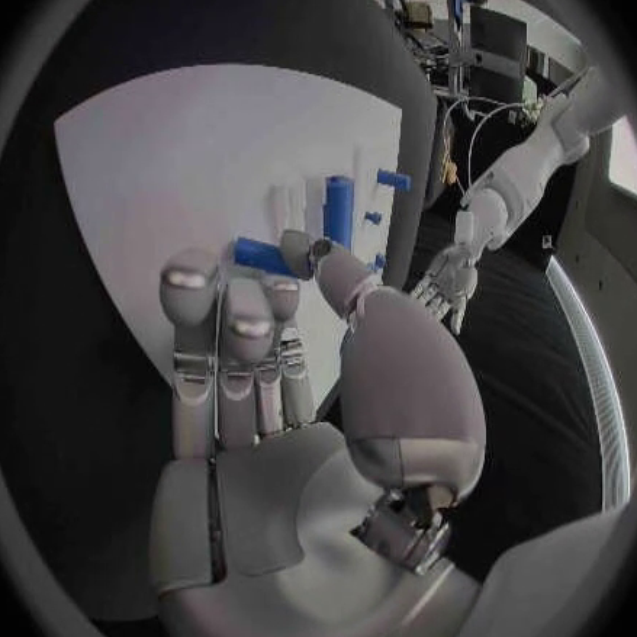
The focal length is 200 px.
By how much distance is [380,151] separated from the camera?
0.228m

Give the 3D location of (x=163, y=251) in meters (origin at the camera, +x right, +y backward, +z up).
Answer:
(-0.083, -0.082, 0.028)

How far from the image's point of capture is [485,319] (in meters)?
1.109

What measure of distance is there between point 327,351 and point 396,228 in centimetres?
30.0

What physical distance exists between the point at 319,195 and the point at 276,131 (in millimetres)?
67

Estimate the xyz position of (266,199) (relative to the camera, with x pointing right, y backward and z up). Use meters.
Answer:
(-0.036, -0.124, 0.067)

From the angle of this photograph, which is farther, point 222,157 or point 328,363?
point 328,363

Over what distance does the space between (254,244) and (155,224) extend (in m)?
0.060

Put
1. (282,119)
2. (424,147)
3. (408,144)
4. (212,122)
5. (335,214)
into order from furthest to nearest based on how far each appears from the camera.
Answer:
(424,147)
(408,144)
(335,214)
(282,119)
(212,122)

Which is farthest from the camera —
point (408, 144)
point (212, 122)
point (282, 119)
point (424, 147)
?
point (424, 147)

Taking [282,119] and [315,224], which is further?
[315,224]

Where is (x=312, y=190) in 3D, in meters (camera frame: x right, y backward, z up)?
(-0.005, -0.157, 0.089)

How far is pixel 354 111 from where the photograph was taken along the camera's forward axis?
15.8cm

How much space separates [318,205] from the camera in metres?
0.170

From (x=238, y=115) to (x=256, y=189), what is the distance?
41mm

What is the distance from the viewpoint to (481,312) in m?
1.159

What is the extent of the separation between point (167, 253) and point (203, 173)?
40mm

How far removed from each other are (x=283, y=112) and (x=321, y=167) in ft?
0.185

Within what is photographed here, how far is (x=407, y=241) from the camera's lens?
565mm

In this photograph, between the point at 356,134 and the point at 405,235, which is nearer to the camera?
the point at 356,134

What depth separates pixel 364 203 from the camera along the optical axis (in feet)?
0.764

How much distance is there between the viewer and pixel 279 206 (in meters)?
0.136

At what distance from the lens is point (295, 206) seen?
148 mm
